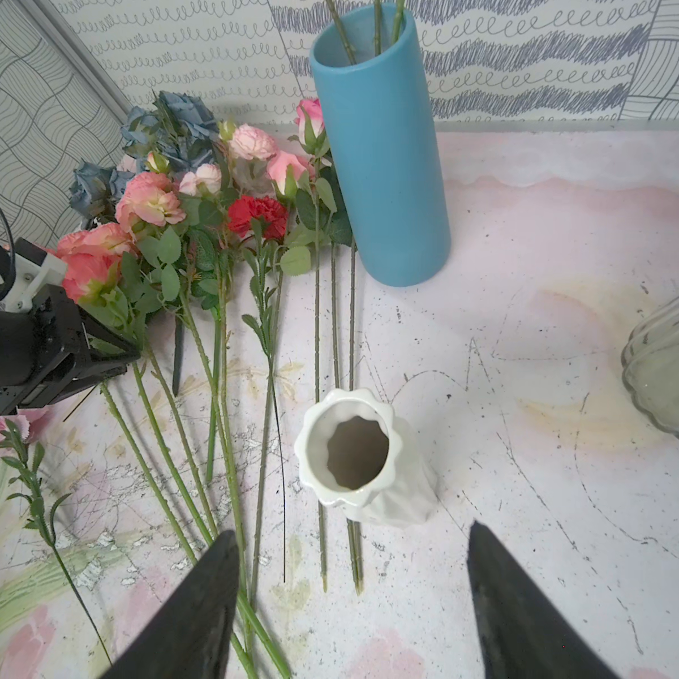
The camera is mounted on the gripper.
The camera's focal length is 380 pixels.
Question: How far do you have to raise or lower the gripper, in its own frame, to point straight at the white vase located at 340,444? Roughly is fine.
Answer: down by 2 inches

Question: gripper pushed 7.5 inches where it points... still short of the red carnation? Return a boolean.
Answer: true

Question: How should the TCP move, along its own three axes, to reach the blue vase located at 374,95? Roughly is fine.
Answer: right by 1 inch, then up by 4 inches, then forward by 9 inches

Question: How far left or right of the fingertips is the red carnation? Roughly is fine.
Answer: left by 4 inches

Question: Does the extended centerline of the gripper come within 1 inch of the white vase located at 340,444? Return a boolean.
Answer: false

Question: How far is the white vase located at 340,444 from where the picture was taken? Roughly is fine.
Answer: 8 inches

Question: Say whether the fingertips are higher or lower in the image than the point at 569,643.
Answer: higher

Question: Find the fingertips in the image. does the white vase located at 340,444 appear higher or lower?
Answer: higher

